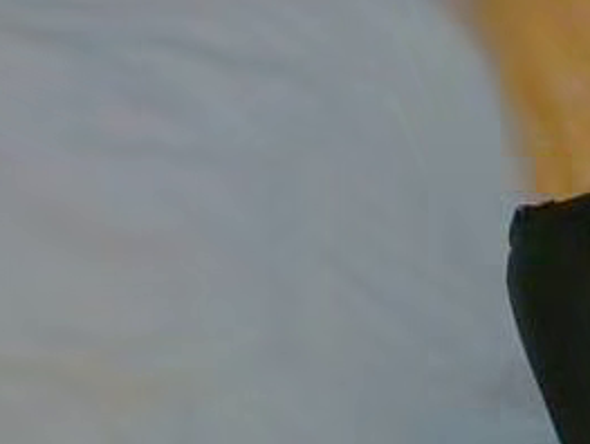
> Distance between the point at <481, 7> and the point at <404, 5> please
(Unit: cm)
They're about 3.6 cm apart.
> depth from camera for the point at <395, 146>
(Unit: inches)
It's roughly 15.4 in from the lens.
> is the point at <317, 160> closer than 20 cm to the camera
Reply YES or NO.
NO
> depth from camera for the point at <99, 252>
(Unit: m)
Somewhere near 0.345 m.
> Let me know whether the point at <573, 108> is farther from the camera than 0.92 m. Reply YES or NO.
NO
